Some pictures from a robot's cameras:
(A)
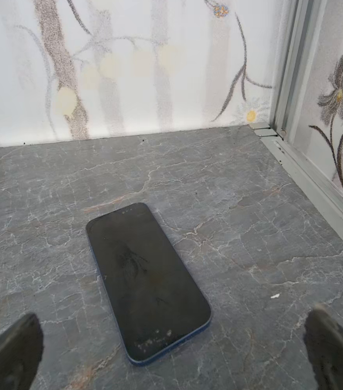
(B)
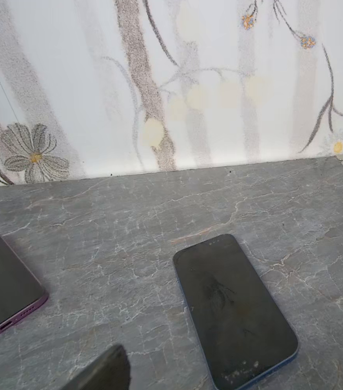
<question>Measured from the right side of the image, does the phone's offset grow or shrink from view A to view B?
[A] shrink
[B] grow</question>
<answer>[A]</answer>
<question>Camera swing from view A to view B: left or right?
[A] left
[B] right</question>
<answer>[A]</answer>
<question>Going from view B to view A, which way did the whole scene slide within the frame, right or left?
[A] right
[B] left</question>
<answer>[B]</answer>
